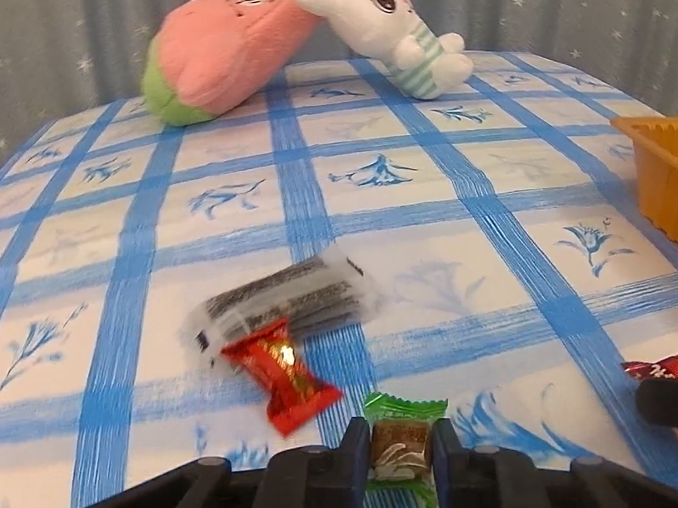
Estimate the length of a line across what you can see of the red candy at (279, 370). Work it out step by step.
Actual size: about 4.3 cm
Edges: (253, 332), (312, 417)
Size in the image = sqrt((312 - 253)^2 + (417 - 332)^2) = 103 px
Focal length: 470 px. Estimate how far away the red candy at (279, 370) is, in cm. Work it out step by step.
Depth = focal length * actual size / size in the image = 470 * 4.3 / 103 = 19.6 cm
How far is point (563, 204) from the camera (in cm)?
31.5
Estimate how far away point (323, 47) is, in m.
0.585
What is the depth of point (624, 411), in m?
0.194
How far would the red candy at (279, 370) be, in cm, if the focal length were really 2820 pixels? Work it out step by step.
Depth = focal length * actual size / size in the image = 2820 * 4.3 / 103 = 117.7 cm
